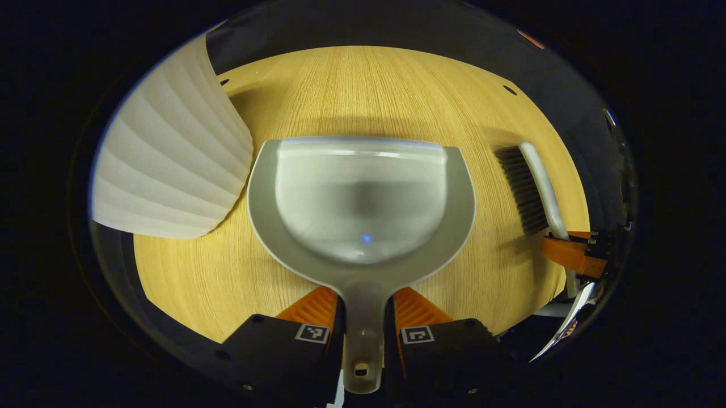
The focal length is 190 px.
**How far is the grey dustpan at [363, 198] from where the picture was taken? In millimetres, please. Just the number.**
157

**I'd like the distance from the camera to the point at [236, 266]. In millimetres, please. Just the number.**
151

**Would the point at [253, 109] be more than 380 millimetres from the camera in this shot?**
Nope.

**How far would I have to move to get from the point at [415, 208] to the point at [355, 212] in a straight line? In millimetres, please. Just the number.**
54

